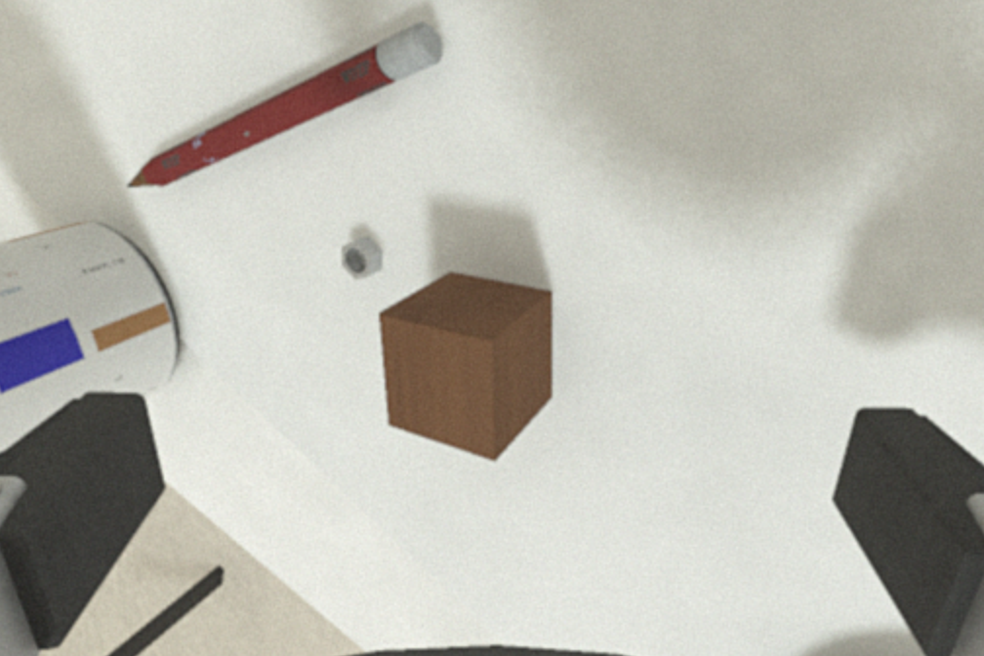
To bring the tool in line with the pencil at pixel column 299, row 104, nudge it left.
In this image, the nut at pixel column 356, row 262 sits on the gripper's left.
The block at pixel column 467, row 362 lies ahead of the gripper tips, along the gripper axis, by 1.3 inches.
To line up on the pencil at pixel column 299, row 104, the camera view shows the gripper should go up.
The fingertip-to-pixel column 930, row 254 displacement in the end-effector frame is 2.9 inches right, 0.9 inches up and 0.9 inches forward.
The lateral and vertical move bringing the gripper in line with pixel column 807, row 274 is 2.2 inches right and 0.6 inches up.
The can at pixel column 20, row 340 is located 6.3 inches from the end effector's fingertips.
